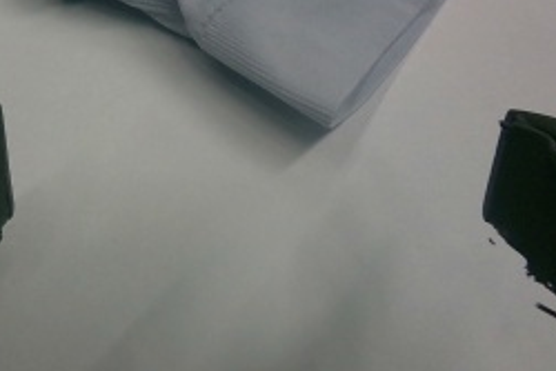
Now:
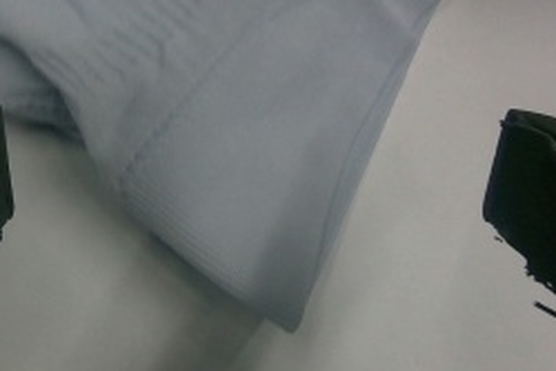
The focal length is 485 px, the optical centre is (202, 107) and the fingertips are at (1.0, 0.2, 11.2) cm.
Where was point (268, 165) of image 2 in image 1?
[314, 41]
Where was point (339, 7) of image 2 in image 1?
out of view
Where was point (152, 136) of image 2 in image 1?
[228, 0]
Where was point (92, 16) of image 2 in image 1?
out of view
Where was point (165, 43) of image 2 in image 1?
out of view
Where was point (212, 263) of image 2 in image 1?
[269, 77]
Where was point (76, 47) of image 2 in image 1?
out of view
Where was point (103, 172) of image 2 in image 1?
[190, 20]
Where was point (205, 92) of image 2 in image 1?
out of view
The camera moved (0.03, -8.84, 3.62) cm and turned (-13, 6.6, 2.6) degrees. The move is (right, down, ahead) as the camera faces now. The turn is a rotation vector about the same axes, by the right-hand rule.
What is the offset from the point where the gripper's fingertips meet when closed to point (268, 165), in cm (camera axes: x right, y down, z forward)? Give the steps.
Match in image 1: (314, 41)
Lens distortion: small
Without the rotation = (314, 41) rotated by (13, -6.6, -2.6) degrees = (255, -78)
Shift in y = -78 - 165 = -243 px
Pixels from centre = -78 - 107 = -185 px
Depth = (focal length × move down - pixels from centre × move ahead) / shift = (485 × (-8.84) - (-185) × 3.62) / (-243) = (-4287.4 - (-669.7)) / (-243) = -3617.7 / (-243) = 14.9 cm
Right of the camera = (x - centre x) × depth / focal length = (268 - 202) × 14.9 / 485 = 2.0 cm
Down from the camera = (y - centre y) × depth / focal length = (165 - 107) × 14.9 / 485 = 1.8 cm
Offset = (right, down, depth) - fingertips = (2.0, 1.8, 14.9) - (1.0, 0.2, 11.2) = (1.0, 1.6, 3.7) cm
Would closing now pinch that exact spot? no
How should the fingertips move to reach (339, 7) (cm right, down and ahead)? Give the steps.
Match in image 1: out of view, so can't triangulate
Depth by eye ≈ 18.3 cm
Right of the camera = (x - centre x) × depth / focal length = (339 - 202) × 18.3 / 485 = 5.2 cm
Down from the camera = (y - centre y) × depth / focal length = (7 - 107) × 18.3 / 485 = -3.8 cm
Offset = (right, down, depth) - fingertips = (5.2, -3.8, 18.3) - (1.0, 0.2, 11.2) = (4.2, -4.0, 7.1) cm
Would closing now pinch that exact spot? no
